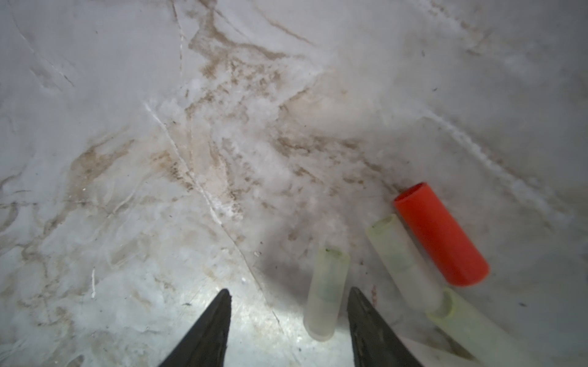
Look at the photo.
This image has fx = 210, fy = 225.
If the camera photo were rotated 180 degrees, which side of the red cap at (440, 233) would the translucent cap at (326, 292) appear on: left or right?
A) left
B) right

B) right

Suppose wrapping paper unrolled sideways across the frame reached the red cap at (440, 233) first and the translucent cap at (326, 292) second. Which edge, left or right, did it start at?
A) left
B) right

B) right

